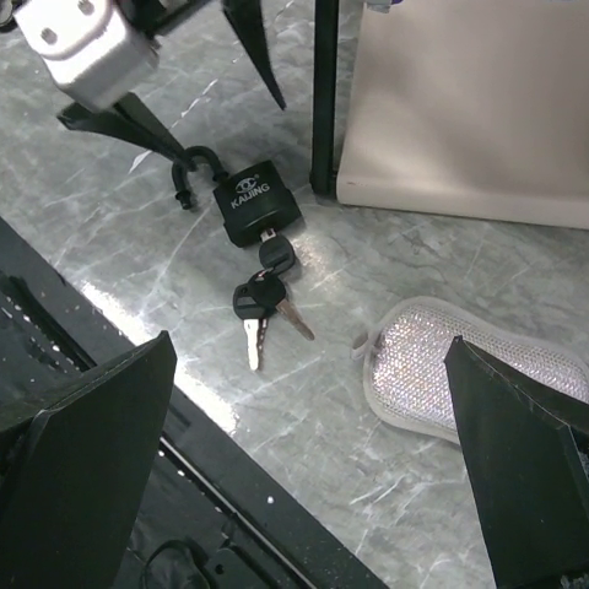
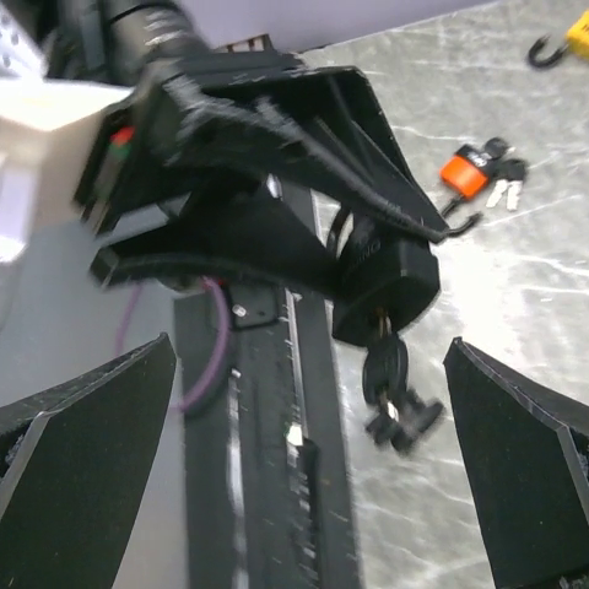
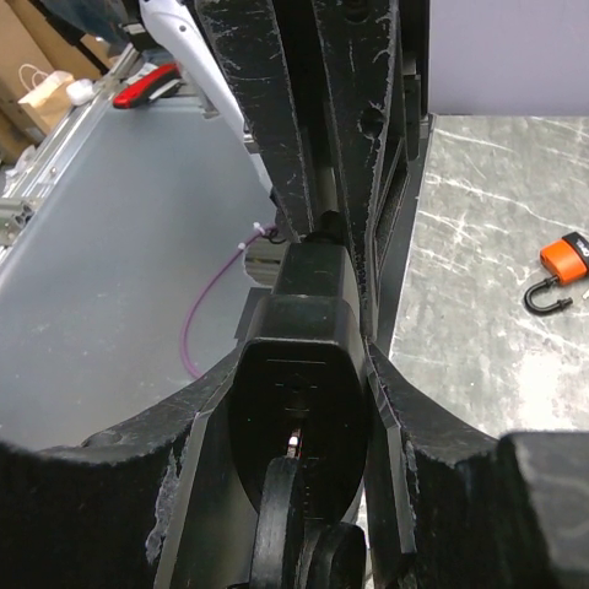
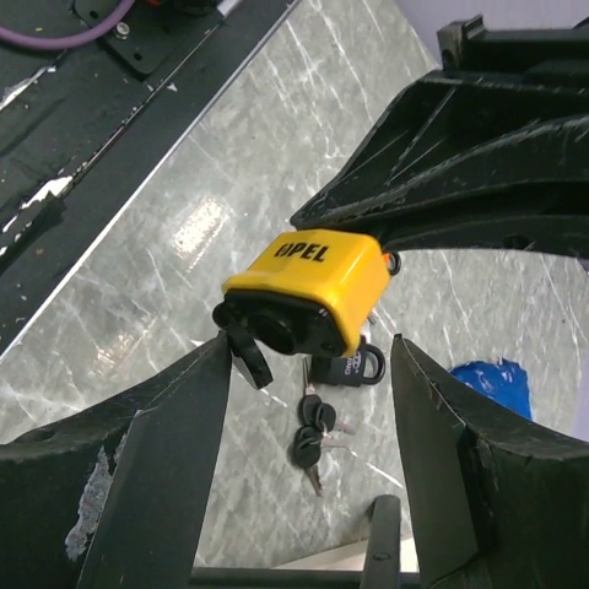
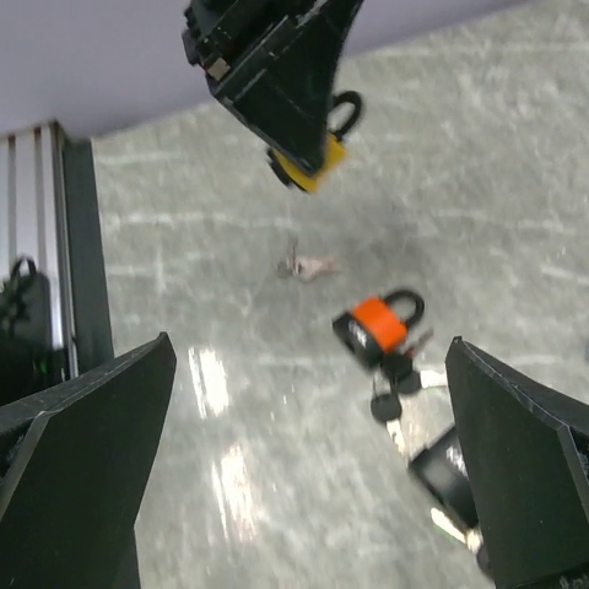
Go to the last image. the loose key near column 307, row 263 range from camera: 17 in
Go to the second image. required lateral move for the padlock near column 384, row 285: right
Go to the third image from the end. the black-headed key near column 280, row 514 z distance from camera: 3 in
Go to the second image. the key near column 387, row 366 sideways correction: right 1 in
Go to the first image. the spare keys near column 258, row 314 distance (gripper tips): 9 in
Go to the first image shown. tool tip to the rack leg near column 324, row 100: 9 in
